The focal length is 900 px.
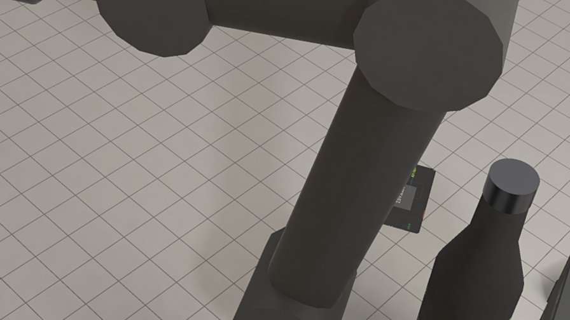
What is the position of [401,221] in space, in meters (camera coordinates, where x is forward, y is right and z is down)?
(0.811, 0.104, 0.055)

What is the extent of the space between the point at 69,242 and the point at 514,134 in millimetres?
447

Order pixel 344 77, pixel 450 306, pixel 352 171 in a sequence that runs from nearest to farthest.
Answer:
pixel 352 171 < pixel 450 306 < pixel 344 77

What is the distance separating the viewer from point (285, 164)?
0.853 m

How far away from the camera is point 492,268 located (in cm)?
56.3

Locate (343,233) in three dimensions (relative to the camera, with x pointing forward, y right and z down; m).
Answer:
(0.486, 0.031, 0.040)

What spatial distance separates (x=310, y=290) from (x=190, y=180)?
0.324 m

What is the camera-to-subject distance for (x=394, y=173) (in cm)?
45.0

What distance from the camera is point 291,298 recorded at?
1.763ft

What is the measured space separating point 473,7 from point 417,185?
49.8 cm

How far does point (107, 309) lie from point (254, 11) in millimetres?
367

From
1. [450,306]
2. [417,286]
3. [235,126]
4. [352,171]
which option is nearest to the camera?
[352,171]

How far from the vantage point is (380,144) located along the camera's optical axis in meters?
0.433

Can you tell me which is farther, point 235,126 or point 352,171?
point 235,126

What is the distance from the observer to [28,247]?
0.759m

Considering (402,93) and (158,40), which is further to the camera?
(158,40)

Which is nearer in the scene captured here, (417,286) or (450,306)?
(450,306)

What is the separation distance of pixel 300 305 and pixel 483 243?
12.0 cm

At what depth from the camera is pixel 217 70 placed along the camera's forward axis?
37.16 inches

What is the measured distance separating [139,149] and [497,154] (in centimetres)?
34.7

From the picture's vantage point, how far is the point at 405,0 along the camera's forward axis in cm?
36.4

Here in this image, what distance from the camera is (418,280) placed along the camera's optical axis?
765 millimetres

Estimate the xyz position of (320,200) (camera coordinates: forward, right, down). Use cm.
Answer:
(47.8, 1.9, 2.1)
